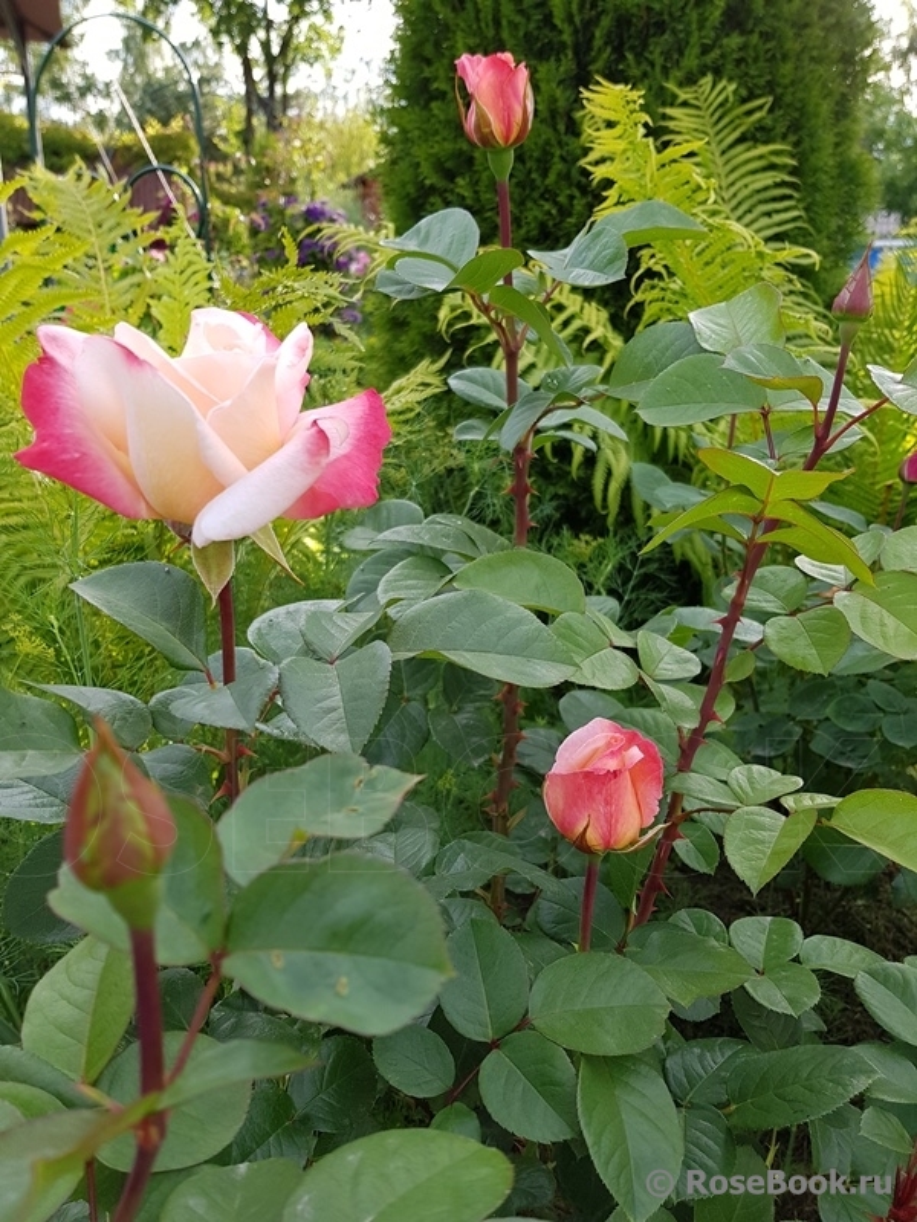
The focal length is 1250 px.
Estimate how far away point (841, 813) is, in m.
0.525
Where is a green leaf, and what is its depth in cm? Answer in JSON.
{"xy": [338, 943], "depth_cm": 30.3}
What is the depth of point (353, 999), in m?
0.296
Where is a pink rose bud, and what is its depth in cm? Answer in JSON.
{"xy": [118, 827], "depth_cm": 24.9}
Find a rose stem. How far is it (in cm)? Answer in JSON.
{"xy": [521, 539], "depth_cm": 70.1}
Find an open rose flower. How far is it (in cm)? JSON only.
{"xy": [199, 428], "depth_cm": 41.9}
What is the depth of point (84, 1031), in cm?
41.4
